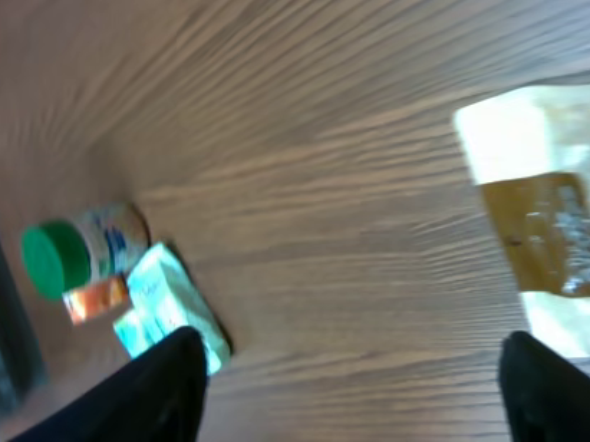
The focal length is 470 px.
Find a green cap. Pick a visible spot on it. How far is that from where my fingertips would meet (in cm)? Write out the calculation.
Where the fingertips would meet: at (355, 352), depth ≈ 9.5 cm
Green cap: at (55, 254), depth ≈ 38.0 cm
Ahead = object depth - fingertip depth = 38.0 - 9.5 = 28.5 cm
Right of the fingertips ≈ -24.7 cm
Down from the fingertips ≈ 2.5 cm
Straight-line distance = √(ahead² + right² + down²) = √(28.5² + (-24.7)² + 2.5²) = 37.8 cm
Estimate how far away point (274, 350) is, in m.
0.395
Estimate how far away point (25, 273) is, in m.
0.610
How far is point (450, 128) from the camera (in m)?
0.272
